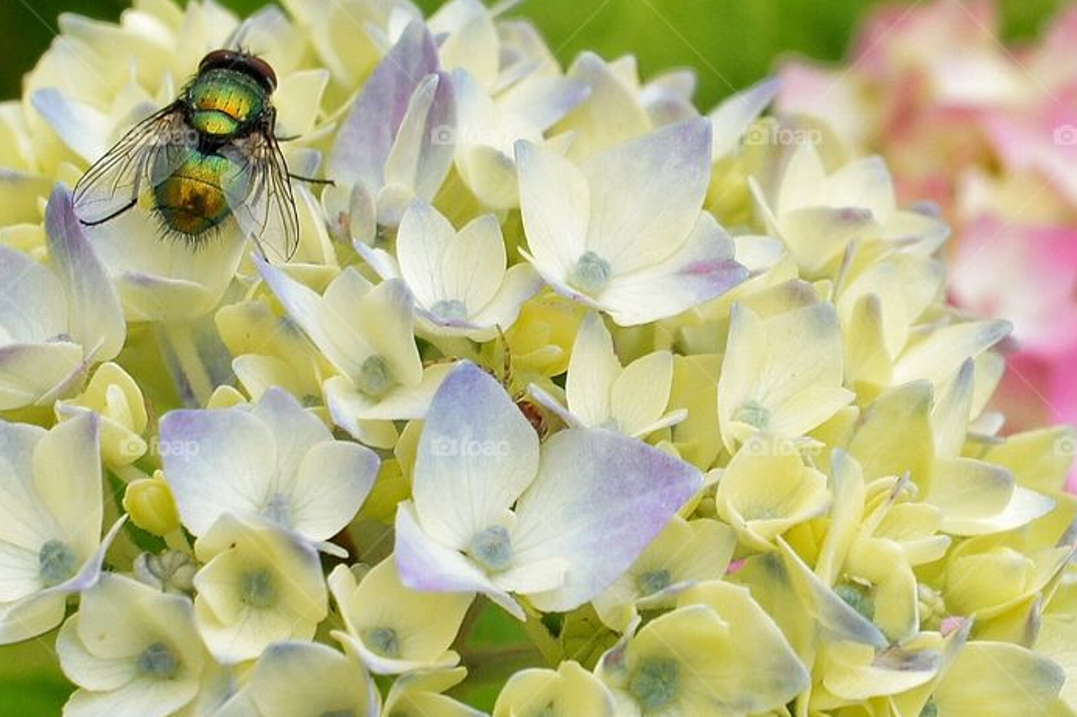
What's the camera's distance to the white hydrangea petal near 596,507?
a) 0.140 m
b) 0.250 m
a) 0.140 m
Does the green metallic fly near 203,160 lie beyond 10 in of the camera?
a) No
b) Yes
a) No
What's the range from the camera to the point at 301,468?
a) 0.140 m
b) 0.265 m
a) 0.140 m
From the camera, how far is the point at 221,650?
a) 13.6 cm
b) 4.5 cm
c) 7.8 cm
a) 13.6 cm
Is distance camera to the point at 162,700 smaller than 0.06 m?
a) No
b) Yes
a) No
